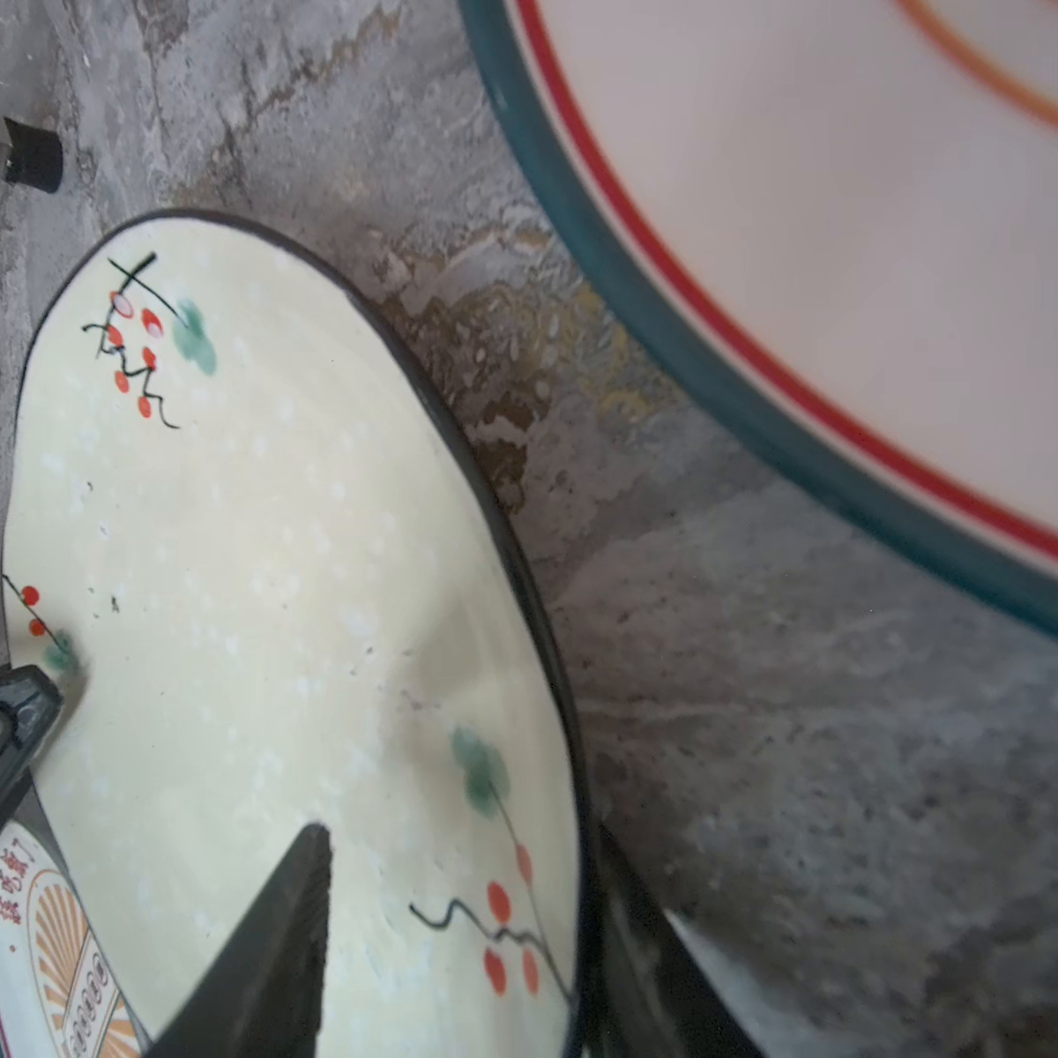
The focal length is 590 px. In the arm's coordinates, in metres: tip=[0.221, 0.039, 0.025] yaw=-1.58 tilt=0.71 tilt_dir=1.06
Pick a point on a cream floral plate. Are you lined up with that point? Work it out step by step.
Cream floral plate: pixel (270, 592)
Where the gripper would land if it went straight down: (477, 842)
Error right in the image ≈ -0.056 m
Error up in the image ≈ 0.030 m
Image right, in the arm's axes = (cos(yaw), sin(yaw)) = (cos(-1.58), sin(-1.58)) = (-0.009, -1.000)
Image up, in the arm's axes = (-sin(yaw), cos(yaw)) = (1.000, -0.009)
Move = error right * image right + error up * image up = -0.056 * (-0.009, -1.000) + 0.030 * (1.000, -0.009) = (0.031, 0.056) m
Goal = tip + move = (0.221, 0.039) + (0.031, 0.056) = (0.252, 0.095) m
Length of the move = sqrt(0.031^2 + 0.056^2) = 0.064 m
Lined up (within 0.02 m)? 0.064 >= 0.02, so no
